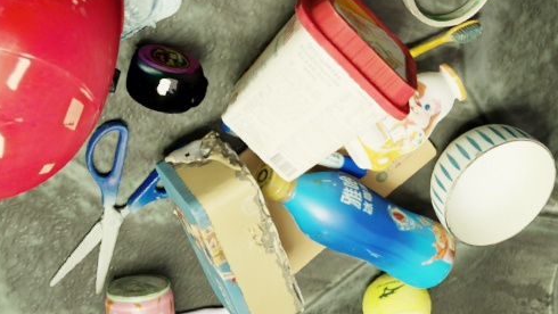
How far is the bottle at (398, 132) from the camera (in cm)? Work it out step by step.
Edge pixels: (359, 168), (457, 73)
True size across the view ~ 11.4 cm
Size in the image = sqrt((457 - 359)**2 + (168 - 73)**2) = 136 px
Focal length ~ 1040 px
Depth = focal length * true size / size in the image = 1040 * 11.4 / 136 = 87.2 cm
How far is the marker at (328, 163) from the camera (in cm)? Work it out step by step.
Edge pixels: (216, 125), (368, 171)
True size across the view ~ 13.4 cm
Size in the image = sqrt((368 - 216)**2 + (171 - 125)**2) = 159 px
Depth = focal length * true size / size in the image = 1040 * 13.4 / 159 = 87.6 cm
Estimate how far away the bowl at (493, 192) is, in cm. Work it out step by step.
Edge pixels: (430, 184), (554, 184)
True size across the view ~ 11.5 cm
Size in the image = 554 - 430 = 124 px
Depth = focal length * true size / size in the image = 1040 * 11.5 / 124 = 96.5 cm
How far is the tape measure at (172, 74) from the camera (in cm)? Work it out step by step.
Edge pixels: (126, 80), (207, 80)
True size across the view ~ 6.1 cm
Size in the image = 207 - 126 = 81 px
Depth = focal length * true size / size in the image = 1040 * 6.1 / 81 = 78.3 cm
